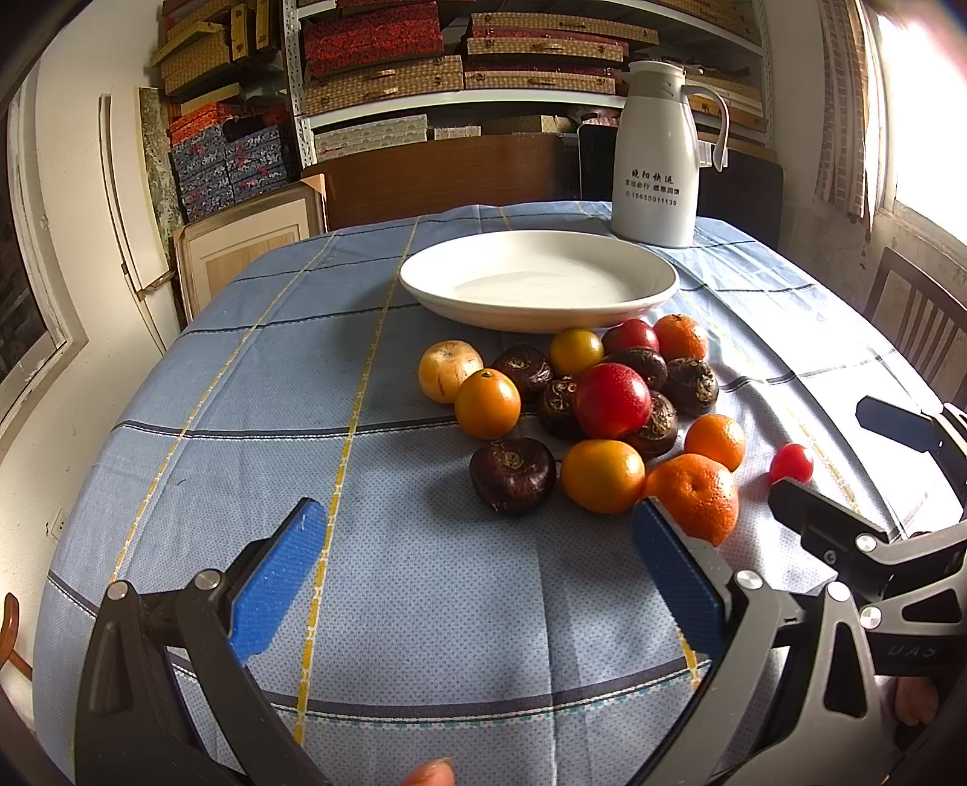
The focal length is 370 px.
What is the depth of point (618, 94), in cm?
92.3
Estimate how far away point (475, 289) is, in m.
0.357
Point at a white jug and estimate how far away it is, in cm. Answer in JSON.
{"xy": [656, 154], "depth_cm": 39.6}
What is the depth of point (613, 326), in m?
0.245
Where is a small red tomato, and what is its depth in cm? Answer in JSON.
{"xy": [612, 399], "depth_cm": 16.7}
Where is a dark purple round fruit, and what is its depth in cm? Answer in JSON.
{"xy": [512, 473], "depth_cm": 16.9}
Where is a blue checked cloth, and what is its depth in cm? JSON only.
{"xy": [518, 650], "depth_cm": 12.1}
